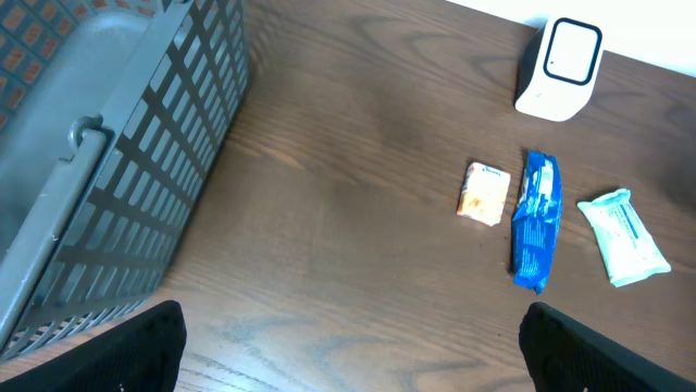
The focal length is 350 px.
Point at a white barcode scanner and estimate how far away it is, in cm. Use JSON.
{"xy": [561, 56], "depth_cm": 48.2}
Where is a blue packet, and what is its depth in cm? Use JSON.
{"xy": [539, 205], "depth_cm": 47.3}
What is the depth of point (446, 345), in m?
0.440
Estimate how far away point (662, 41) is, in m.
0.551
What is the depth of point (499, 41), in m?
0.571
